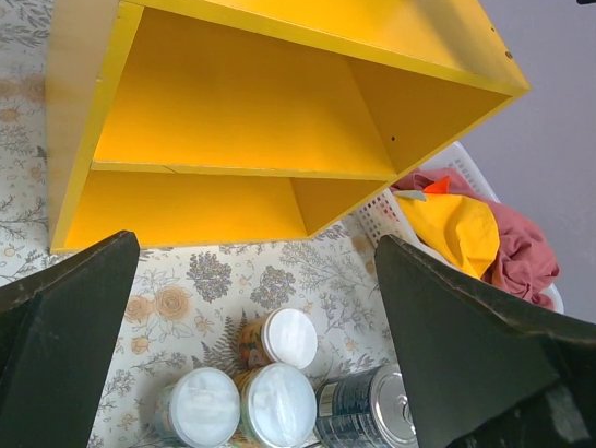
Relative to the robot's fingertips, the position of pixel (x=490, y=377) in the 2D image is lower.
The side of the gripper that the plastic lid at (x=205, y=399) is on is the left.
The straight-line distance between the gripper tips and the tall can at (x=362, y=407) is 358 millimeters.
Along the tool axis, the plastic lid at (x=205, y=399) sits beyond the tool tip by 20 millimeters.
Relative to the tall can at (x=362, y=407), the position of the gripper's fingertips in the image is higher.
